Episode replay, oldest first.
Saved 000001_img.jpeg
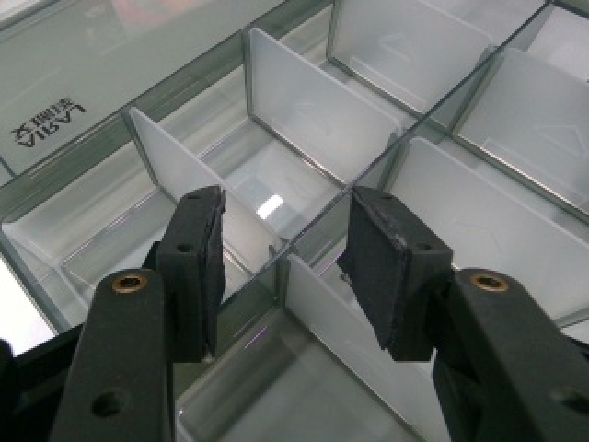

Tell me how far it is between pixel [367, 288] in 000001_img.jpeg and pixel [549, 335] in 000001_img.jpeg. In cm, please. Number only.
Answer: 3.7
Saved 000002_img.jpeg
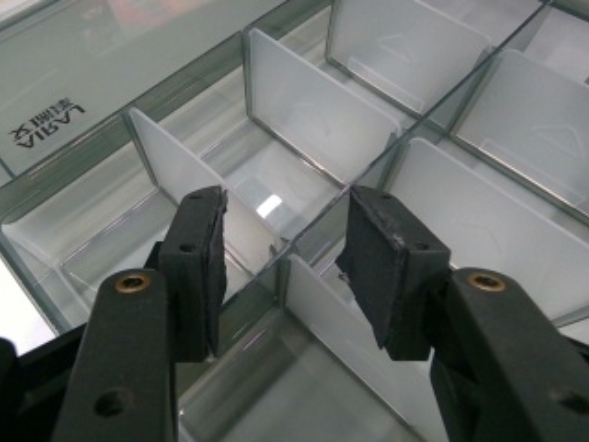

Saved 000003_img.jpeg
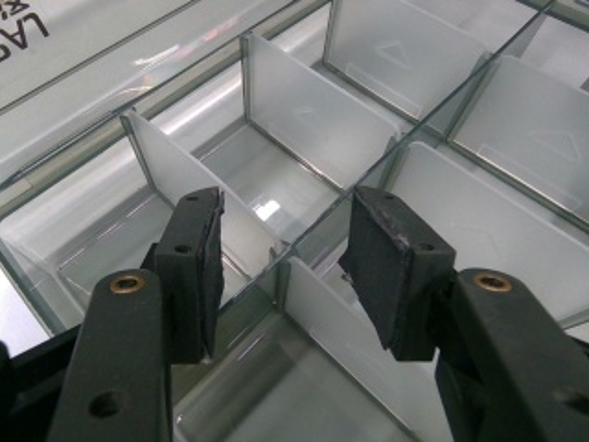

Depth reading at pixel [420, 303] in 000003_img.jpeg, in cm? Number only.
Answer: 7.1
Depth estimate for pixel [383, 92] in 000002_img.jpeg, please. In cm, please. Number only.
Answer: 17.7
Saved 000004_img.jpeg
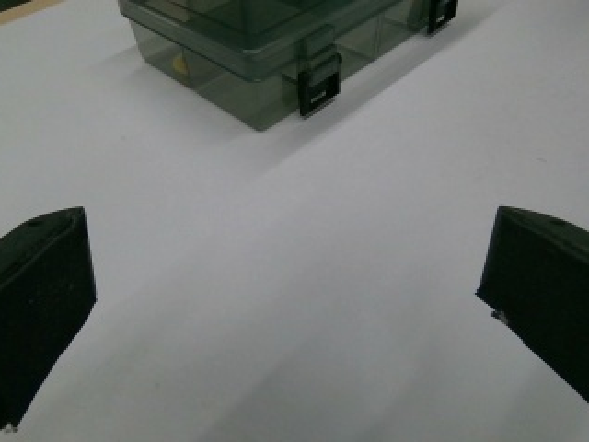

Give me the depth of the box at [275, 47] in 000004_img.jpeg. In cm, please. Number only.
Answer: 18.6
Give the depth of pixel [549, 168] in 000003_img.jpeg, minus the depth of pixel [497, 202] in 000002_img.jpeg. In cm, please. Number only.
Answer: 4.0
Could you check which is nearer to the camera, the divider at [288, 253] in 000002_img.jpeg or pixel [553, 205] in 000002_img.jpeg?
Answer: divider at [288, 253] in 000002_img.jpeg
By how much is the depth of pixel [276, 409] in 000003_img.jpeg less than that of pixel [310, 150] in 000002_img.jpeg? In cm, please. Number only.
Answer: 3.9
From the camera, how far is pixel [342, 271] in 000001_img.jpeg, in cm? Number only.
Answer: 12.8
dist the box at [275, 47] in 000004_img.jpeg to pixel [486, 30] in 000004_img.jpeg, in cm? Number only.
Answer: 16.9
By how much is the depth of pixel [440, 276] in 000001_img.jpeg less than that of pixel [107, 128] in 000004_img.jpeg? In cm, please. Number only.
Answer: 15.6
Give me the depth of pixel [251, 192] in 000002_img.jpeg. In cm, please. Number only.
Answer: 14.9
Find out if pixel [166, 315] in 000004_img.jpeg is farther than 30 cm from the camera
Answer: No.
